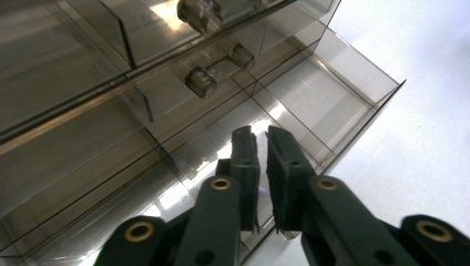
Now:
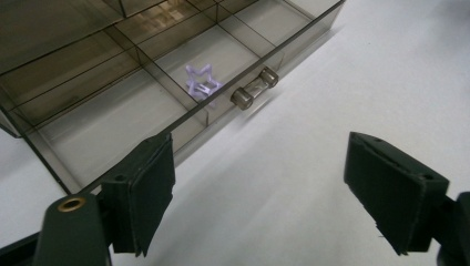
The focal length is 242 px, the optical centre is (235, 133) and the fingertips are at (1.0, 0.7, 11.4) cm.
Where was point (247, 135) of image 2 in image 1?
[289, 263]
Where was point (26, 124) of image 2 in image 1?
[18, 259]
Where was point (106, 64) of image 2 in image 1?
[123, 171]
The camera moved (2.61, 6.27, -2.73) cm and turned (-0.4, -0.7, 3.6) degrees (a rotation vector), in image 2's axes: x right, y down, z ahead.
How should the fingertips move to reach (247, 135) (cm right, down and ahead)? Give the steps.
Match in image 1: (289, 263)
Lens distortion: small
With the camera's turn undone = (289, 263) rotated by (0.4, 0.7, -3.6) degrees = (300, 257)
Shift in y = 257 − 135 = 122 px
Pixels from centre = 257 − 133 = 124 px
Depth = (focal length × move down − pixels from centre × move ahead) / shift = (242 × 6.27 − 124 × (-2.73)) / 122 = (1517.34 − (-338.52)) / 122 = 1855.86 / 122 = 15.2 cm
Right of the camera = (x − centre x) × depth / focal length = (247 − 235) × 15.2 / 242 = 0.8 cm
Down from the camera = (y − centre y) × depth / focal length = (135 − 133) × 15.2 / 242 = 0.1 cm
Offset = (right, down, depth) − fingertips = (0.8, 0.1, 15.2) − (1.0, 0.7, 11.4) = (-0.2, -0.6, 3.8) cm
Would closing now pinch that exact spot? no
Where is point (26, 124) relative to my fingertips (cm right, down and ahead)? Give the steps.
Match in image 1: (18, 259)
Lens distortion: small
With the camera's turn undone = (18, 259) rotated by (0.4, 0.7, -3.6) degrees = (32, 269)
Shift in y = 269 − 124 = 145 px
Pixels from centre = 269 − 133 = 136 px
Depth = (focal length × move down − pixels from centre × move ahead) / shift = (242 × 6.27 − 136 × (-2.73)) / 145 = (1517.34 − (-371.28)) / 145 = 1888.62 / 145 = 13.0 cm
Right of the camera ≈ -11.4 cm
Down from the camera ≈ -0.5 cm
Offset = (right, down, depth) − fingertips = (-11.4, -0.5, 13.0) − (1.0, 0.7, 11.4) = (-12.4, -1.2, 1.6) cm
Would closing now pinch that exact spot? no
